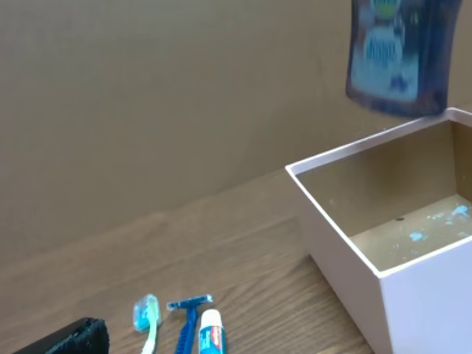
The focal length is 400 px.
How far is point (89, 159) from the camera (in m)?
0.555
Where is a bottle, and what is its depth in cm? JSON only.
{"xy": [404, 10], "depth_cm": 24.7}
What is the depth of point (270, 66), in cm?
56.6
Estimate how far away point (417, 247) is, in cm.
38.2
